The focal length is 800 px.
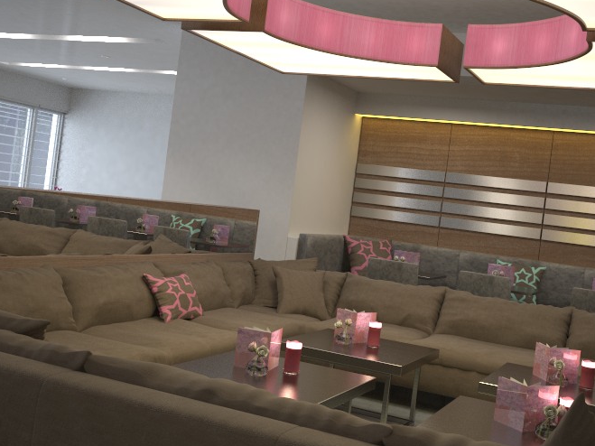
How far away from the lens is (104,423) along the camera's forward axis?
1823 mm

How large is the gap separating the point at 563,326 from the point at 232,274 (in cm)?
206

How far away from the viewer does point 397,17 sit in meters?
5.65

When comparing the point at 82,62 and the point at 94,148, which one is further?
the point at 94,148

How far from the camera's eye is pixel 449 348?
14.7ft

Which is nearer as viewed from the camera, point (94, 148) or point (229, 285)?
point (229, 285)

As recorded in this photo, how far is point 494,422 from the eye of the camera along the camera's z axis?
9.33 feet

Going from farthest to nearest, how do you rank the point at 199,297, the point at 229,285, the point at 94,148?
the point at 94,148
the point at 229,285
the point at 199,297

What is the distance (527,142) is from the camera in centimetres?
688

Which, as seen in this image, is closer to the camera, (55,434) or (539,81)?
(55,434)

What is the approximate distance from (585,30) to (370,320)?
1894 millimetres

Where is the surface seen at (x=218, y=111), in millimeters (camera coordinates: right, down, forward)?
(-669, -942, 6742)

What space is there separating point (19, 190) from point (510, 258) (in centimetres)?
434

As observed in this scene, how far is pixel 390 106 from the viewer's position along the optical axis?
23.8 ft

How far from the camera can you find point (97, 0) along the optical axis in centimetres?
637

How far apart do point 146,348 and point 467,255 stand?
13.2ft

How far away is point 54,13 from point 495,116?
157 inches

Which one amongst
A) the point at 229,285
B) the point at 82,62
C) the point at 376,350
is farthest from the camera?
the point at 82,62

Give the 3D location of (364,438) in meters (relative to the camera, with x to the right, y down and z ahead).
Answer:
(0.14, 0.45, 1.69)

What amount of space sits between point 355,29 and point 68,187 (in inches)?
391

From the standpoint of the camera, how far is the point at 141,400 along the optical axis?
182 centimetres

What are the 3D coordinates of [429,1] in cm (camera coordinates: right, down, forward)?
(86, -144, 512)

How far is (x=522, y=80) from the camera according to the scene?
14.0ft
